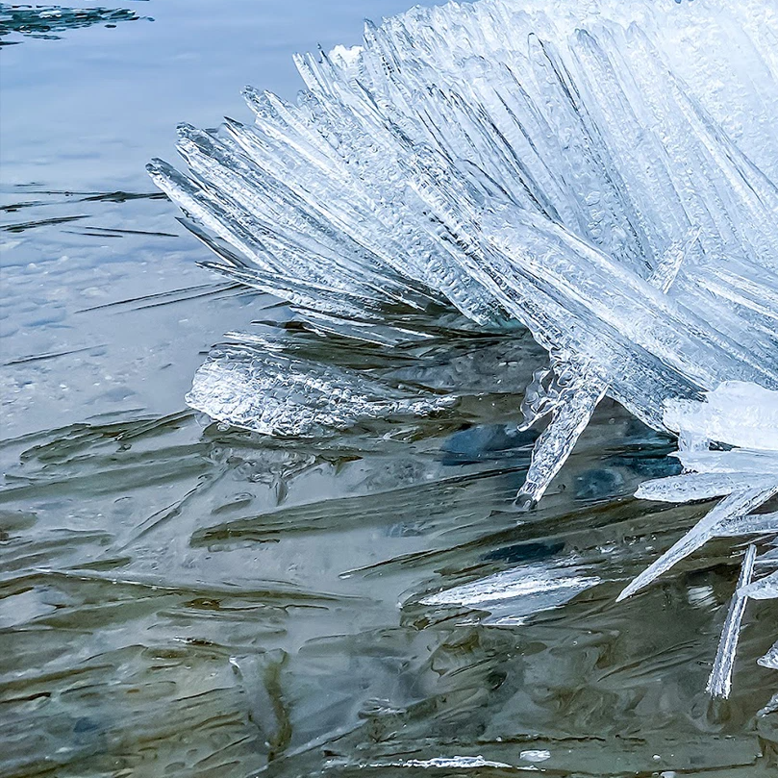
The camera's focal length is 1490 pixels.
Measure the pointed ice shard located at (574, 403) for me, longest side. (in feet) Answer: about 1.1 feet
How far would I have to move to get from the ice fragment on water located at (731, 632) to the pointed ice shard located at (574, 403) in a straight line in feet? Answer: about 1.3 feet
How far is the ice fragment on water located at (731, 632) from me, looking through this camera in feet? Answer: about 4.3 feet
